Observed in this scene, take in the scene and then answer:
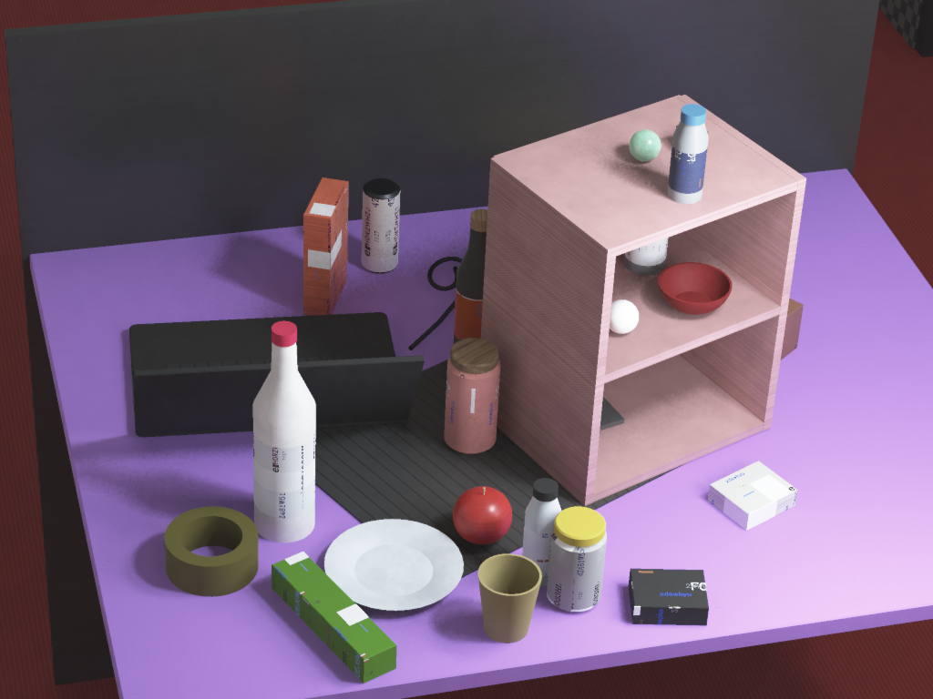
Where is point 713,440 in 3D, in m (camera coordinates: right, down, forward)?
(0.326, 0.119, 3.266)

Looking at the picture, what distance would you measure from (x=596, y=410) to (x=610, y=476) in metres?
0.149

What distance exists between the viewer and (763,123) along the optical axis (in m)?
3.777

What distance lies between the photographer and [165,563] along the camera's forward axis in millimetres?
3035

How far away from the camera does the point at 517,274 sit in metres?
3.127

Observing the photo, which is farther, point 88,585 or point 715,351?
point 88,585

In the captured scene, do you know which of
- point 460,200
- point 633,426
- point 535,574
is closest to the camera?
point 535,574

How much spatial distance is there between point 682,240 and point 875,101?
2.571 metres

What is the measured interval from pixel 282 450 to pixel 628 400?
0.551 m

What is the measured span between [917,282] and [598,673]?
0.944m

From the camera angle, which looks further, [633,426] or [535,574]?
[633,426]

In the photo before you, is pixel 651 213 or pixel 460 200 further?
pixel 460 200

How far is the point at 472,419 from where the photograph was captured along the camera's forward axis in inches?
126.02

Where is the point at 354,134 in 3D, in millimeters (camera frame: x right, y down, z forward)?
(-162, -313, 3603)

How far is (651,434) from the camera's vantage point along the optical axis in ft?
10.730

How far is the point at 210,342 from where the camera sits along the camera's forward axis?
339.9 cm

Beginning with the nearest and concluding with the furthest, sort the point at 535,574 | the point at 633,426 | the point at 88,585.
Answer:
1. the point at 535,574
2. the point at 633,426
3. the point at 88,585

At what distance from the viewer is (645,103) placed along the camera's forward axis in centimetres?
370.1

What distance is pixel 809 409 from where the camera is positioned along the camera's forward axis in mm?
3358

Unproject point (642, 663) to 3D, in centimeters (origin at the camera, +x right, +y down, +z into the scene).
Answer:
(29.7, 53.0, 417.8)

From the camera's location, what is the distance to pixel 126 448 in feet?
10.588

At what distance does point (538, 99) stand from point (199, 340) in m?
0.641

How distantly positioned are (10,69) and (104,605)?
0.832 metres
